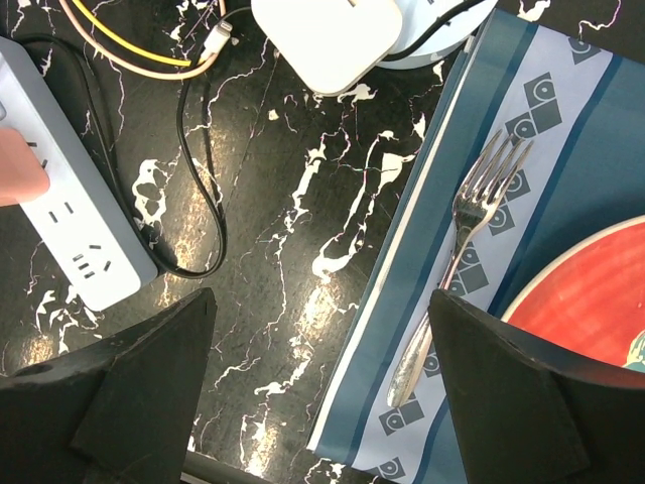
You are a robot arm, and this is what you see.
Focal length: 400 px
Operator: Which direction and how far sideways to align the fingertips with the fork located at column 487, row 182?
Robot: Right 10.0 cm.
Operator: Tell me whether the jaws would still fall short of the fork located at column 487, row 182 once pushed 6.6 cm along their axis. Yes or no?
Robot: Yes.
